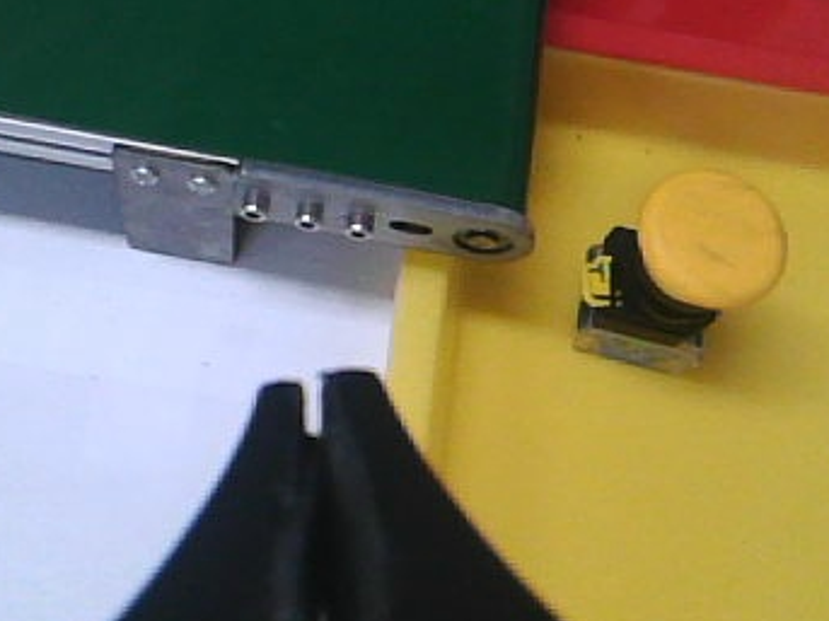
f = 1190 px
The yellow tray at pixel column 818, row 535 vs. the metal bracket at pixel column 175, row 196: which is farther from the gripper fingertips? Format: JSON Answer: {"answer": "yellow tray"}
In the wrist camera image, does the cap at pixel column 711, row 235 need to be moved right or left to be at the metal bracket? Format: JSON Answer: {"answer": "left"}
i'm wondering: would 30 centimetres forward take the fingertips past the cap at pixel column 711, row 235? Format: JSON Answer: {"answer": true}
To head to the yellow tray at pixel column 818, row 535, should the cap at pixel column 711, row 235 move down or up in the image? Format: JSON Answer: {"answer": "down"}
